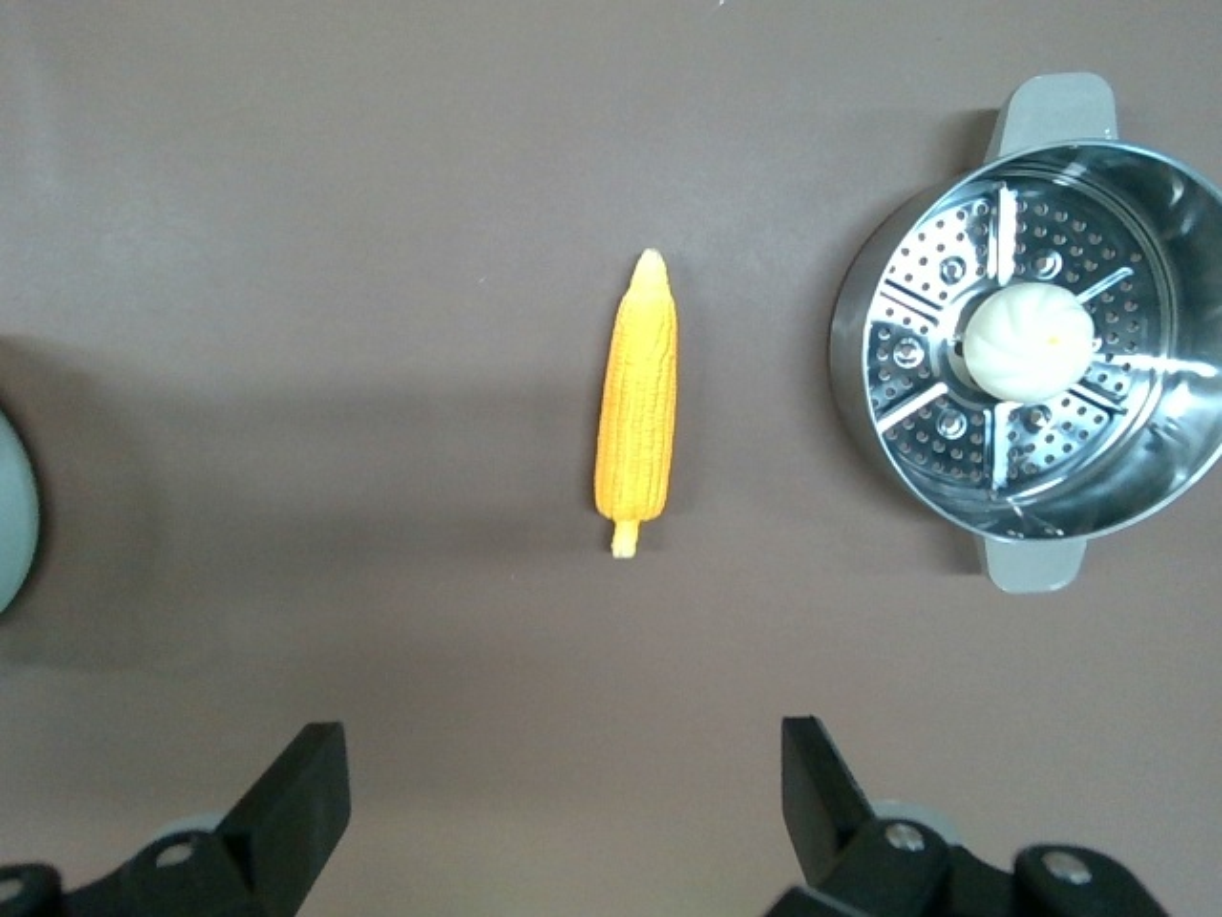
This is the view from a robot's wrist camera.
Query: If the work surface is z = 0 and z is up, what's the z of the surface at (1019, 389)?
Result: 3.2 cm.
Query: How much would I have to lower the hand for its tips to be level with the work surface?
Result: 37.0 cm.
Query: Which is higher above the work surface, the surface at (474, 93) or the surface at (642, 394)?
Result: The surface at (642, 394).
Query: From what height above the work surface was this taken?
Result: 51.7 cm.
